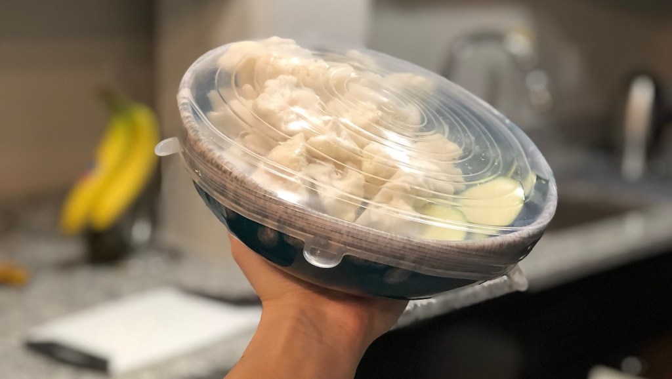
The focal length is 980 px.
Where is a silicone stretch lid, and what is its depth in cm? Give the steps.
Position in the image: (361, 153)
Endpoints: (178, 96), (552, 212)
Size in the image = √((552 - 178)² + (212 - 96)²) = 392 px
True size ≈ 22.9 cm
Distance = focal length × true size / size in the image = 980 × 22.9 / 392 = 57.2 cm
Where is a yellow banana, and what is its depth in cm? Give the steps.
Position in the image: (129, 170)
Endpoints: (101, 231), (153, 112)
Size in the image = √((153 - 101)² + (231 - 112)²) = 130 px
True size ≈ 14.3 cm
Distance = focal length × true size / size in the image = 980 × 14.3 / 130 = 107.8 cm
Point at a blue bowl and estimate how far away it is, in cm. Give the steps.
Position in the image: (335, 275)
Endpoints: (198, 193), (476, 281)
Size in the image = √((476 - 198)² + (281 - 193)²) = 292 px
True size ≈ 16.7 cm
Distance = focal length × true size / size in the image = 980 × 16.7 / 292 = 56.0 cm
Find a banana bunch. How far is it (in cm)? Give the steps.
Position in the image: (113, 168)
Endpoints: (75, 233), (146, 105)
Size in the image = √((146 - 75)² + (233 - 105)²) = 146 px
True size ≈ 16.2 cm
Distance = focal length × true size / size in the image = 980 × 16.2 / 146 = 108.7 cm
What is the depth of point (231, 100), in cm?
57.5
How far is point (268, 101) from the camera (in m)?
0.57
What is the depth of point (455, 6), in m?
1.48
